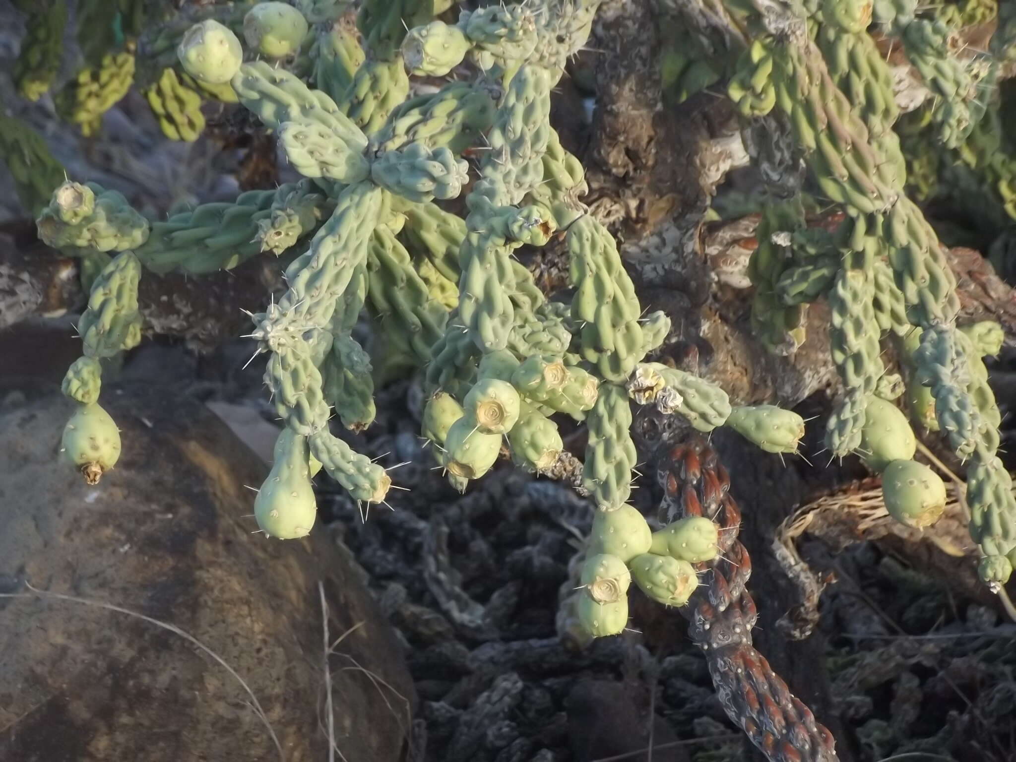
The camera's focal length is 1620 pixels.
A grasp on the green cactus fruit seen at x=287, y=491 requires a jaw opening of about 0.024 m.
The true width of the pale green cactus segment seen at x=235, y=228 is 0.031 m.
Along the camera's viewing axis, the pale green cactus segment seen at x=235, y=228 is 0.842 m out.
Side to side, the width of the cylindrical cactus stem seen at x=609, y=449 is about 0.022 m.
